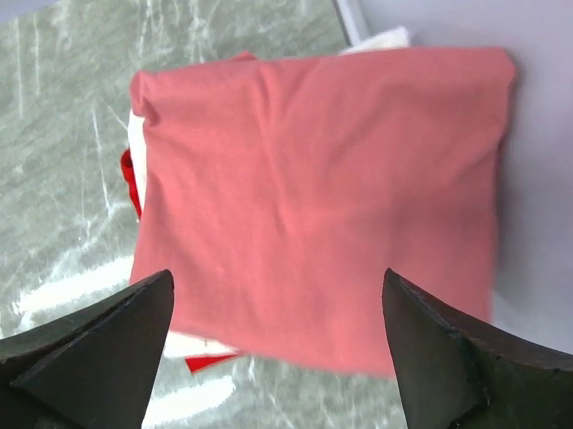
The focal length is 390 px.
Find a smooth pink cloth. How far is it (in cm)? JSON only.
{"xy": [306, 176], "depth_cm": 25.2}
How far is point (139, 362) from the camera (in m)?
0.12
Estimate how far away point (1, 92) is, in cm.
35.8
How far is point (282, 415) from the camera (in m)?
0.36
